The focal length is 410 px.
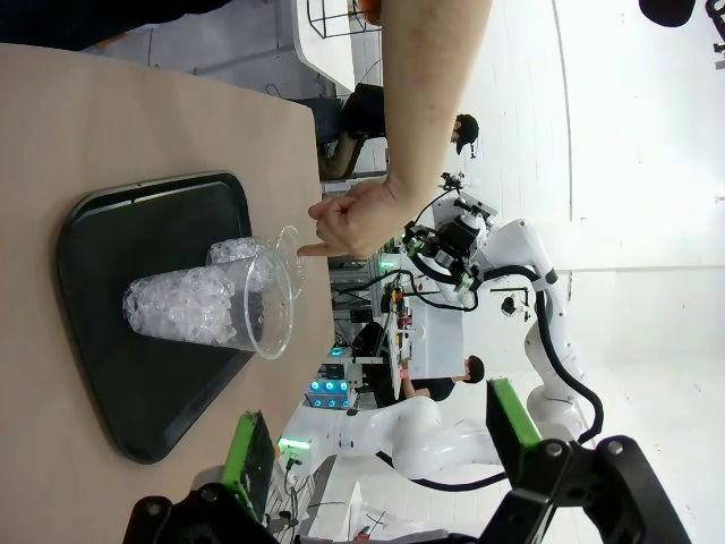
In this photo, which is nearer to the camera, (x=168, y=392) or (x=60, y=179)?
(x=60, y=179)

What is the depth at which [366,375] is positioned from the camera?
312.3 cm

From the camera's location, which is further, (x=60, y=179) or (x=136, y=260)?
(x=136, y=260)

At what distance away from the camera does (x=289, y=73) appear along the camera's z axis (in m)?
2.75

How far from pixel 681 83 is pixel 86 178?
165.62 inches

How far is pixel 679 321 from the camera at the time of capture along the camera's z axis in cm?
323.9

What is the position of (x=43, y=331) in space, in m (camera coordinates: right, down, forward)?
(-0.259, 0.029, 0.247)

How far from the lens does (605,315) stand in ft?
11.26

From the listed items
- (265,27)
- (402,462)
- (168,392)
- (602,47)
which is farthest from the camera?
(602,47)

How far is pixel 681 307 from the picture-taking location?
3.20m

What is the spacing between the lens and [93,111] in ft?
0.92

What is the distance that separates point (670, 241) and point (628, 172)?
776 mm

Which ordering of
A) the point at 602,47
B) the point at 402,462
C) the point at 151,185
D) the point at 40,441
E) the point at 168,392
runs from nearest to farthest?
the point at 40,441
the point at 151,185
the point at 168,392
the point at 402,462
the point at 602,47

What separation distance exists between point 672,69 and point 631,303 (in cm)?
225.9

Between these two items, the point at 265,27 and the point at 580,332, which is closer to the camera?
the point at 265,27

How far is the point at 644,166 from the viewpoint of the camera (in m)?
2.93

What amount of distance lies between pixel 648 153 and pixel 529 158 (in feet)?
3.72

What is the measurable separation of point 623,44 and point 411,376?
336.0cm

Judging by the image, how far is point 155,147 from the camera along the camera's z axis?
0.37 meters

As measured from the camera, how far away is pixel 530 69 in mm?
2938

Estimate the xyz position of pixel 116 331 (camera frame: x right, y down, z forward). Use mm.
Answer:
(-241, 34, 330)

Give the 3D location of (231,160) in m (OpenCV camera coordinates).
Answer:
(-0.200, -0.190, 0.534)

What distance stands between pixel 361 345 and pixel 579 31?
328.6 centimetres
